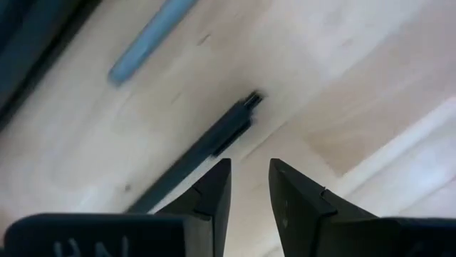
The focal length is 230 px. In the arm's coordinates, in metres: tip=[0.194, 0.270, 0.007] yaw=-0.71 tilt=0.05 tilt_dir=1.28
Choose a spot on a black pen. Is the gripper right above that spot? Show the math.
Black pen: at (211, 145)
Going straight down, the gripper lands at: (249, 157)
Offset right in the image ≈ -0.021 m
Offset up in the image ≈ 0.007 m
Image right, in the arm's axes = (cos(yaw), sin(yaw)) = (cos(-0.71), sin(-0.71)) = (0.758, -0.652)
Image up, in the arm's axes = (-sin(yaw), cos(yaw)) = (0.652, 0.758)
Move = offset right × image right + offset up × image up = -0.021 × (0.758, -0.652) + 0.007 × (0.652, 0.758) = (-0.011, 0.019) m
New position = tip + move = (0.194, 0.270) + (-0.011, 0.019) = (0.183, 0.289) m
Length of the move = √((-0.011)² + 0.019²) = 0.022 m
Lined up (within 0.02 m)? 0.022 ≥ 0.02, so no
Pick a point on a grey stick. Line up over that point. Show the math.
Grey stick: at (150, 41)
Going straight down, the gripper lands at: (249, 157)
Offset right in the image ≈ -0.044 m
Offset up in the image ≈ 0.059 m
Image right, in the arm's axes = (cos(yaw), sin(yaw)) = (cos(-0.71), sin(-0.71)) = (0.758, -0.652)
Image up, in the arm's axes = (-sin(yaw), cos(yaw)) = (0.652, 0.758)
Move = offset right × image right + offset up × image up = -0.044 × (0.758, -0.652) + 0.059 × (0.652, 0.758) = (0.005, 0.073) m
New position = tip + move = (0.194, 0.270) + (0.005, 0.073) = (0.199, 0.343) m
Length of the move = √(0.005² + 0.073²) = 0.073 m
Lined up before the move (within 0.02 m)? 0.073 ≥ 0.02, so no
